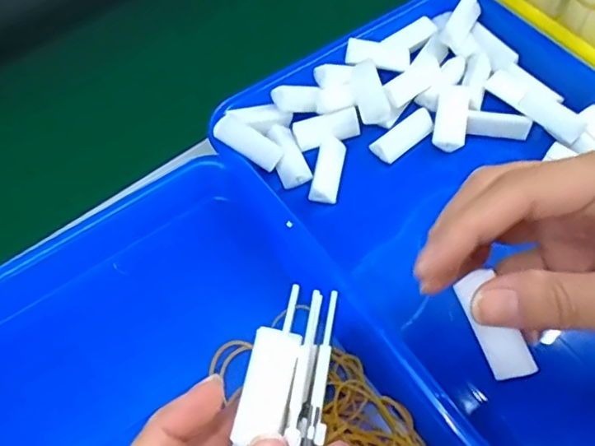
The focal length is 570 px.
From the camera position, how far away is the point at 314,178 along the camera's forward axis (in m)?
0.385

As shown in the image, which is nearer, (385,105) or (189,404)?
(189,404)

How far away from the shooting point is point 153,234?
383 millimetres

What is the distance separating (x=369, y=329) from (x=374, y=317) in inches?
0.44

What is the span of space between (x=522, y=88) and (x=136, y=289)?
0.985ft

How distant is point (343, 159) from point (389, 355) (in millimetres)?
146

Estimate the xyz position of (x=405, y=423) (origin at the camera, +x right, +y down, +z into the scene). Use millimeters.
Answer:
(58, 108, 309)

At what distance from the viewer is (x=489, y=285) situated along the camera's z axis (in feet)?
0.755

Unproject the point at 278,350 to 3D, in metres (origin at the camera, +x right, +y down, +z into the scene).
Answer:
(-0.008, 0.051, 0.229)

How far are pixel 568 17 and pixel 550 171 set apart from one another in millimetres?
270

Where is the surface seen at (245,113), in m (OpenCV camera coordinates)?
(-0.036, -0.074, 0.389)

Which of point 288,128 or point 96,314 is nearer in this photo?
point 96,314

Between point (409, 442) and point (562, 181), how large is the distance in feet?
0.536

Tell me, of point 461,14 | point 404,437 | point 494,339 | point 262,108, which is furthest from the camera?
point 461,14

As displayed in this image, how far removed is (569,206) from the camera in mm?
223

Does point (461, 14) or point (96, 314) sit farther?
point (461, 14)

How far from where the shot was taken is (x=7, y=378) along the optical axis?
1.085 feet

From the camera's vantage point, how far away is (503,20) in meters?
0.435

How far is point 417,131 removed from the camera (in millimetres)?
396

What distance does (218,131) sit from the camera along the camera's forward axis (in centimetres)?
37.1

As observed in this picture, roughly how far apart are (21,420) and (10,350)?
0.043 metres

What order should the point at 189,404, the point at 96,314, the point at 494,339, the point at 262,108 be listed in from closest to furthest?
the point at 189,404
the point at 494,339
the point at 96,314
the point at 262,108

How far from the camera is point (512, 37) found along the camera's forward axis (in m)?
0.429
